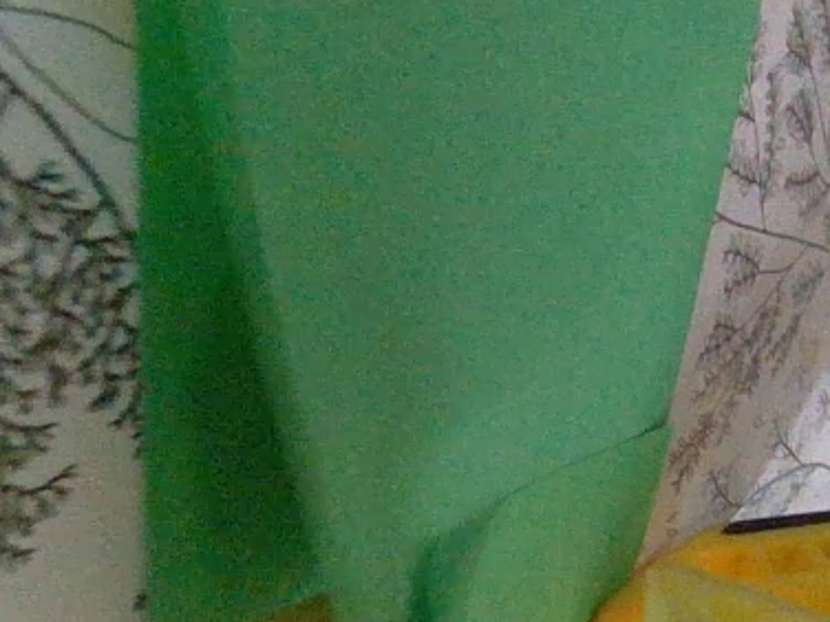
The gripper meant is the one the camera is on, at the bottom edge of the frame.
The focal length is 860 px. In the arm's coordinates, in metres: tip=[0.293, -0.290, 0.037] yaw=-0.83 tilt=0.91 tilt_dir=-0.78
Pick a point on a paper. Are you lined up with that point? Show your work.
Paper: pixel (460, 100)
Where the gripper would land if lowered vertically: (405, 545)
Offset right in the picture ≈ 0.012 m
Offset up in the picture ≈ 0.051 m
Picture right, in the arm's axes = (cos(yaw), sin(yaw)) = (cos(-0.83), sin(-0.83)) = (0.675, -0.738)
Picture up, in the arm's axes = (-sin(yaw), cos(yaw)) = (0.738, 0.675)
Move = offset right · picture right + offset up · picture up = 0.012 · (0.675, -0.738) + 0.051 · (0.738, 0.675) = (0.046, 0.026) m
New position = tip + move = (0.293, -0.290) + (0.046, 0.026) = (0.339, -0.264) m
Length of the move = √(0.046² + 0.026²) = 0.053 m
Lined up (within 0.02 m)? 0.053 ≥ 0.02, so no
